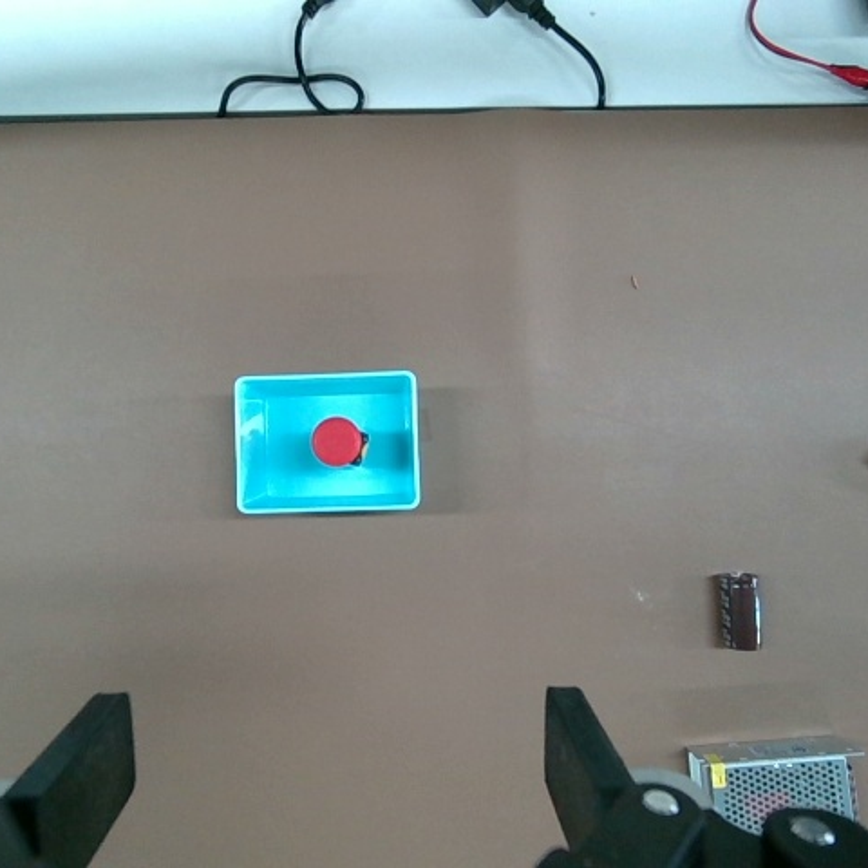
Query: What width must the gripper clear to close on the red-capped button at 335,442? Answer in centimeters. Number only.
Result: 4.3
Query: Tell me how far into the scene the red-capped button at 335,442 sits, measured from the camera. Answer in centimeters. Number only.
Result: 53.9
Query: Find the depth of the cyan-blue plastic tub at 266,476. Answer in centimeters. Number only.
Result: 61.6
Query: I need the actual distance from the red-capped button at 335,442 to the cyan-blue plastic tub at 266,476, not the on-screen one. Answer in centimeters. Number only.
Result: 10.6
